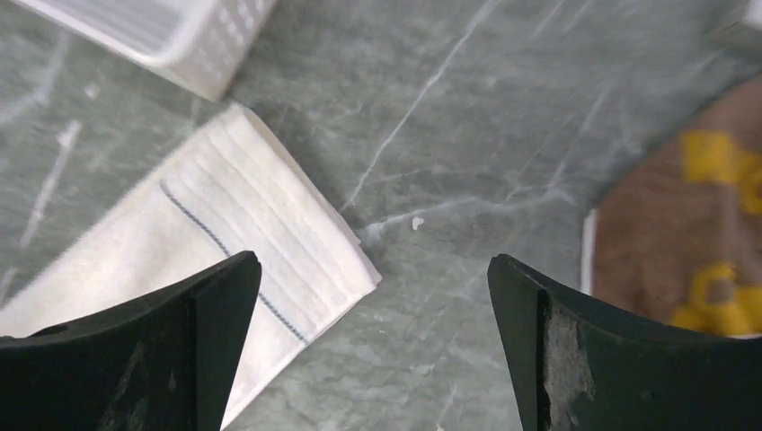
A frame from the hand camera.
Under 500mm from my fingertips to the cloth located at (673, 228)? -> yes
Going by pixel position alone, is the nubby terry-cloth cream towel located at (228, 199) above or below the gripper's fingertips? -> above
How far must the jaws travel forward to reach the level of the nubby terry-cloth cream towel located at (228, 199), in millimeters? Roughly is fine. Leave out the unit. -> 100
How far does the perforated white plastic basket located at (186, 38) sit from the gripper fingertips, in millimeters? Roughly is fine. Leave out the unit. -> 160
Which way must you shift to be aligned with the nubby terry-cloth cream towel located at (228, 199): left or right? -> left
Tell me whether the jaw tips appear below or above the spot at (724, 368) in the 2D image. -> above
